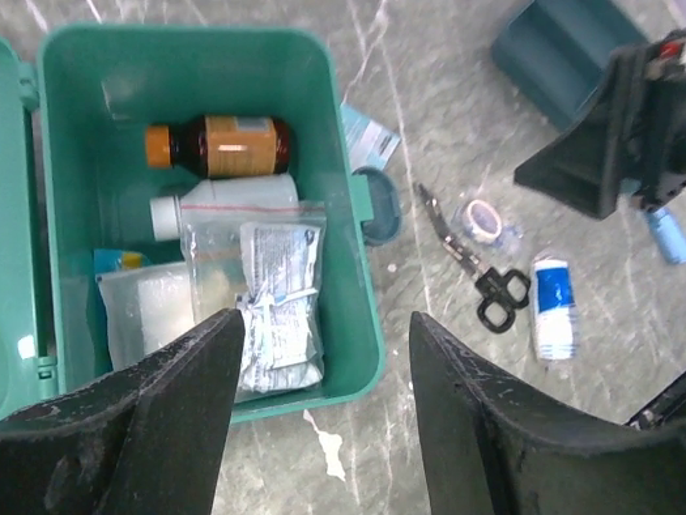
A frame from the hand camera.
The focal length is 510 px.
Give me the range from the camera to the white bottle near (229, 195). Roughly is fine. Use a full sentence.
The distance from the camera to the white bottle near (229, 195) is 35 cm.
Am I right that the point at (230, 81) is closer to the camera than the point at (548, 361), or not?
yes
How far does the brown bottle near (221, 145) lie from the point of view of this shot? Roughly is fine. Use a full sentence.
From where the picture was taken, the brown bottle near (221, 145) is about 36 cm away.
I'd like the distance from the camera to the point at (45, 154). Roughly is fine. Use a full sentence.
The point at (45, 154) has a depth from the camera of 25 cm.
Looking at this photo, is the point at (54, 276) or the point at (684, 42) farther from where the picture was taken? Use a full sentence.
Depth comparison of the point at (54, 276) and the point at (684, 42): the farther is the point at (684, 42).
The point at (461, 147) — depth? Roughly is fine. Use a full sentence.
In camera coordinates, the point at (461, 147) has a depth of 47 cm.
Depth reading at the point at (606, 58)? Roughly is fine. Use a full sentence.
The camera sees the point at (606, 58) at a depth of 54 cm.
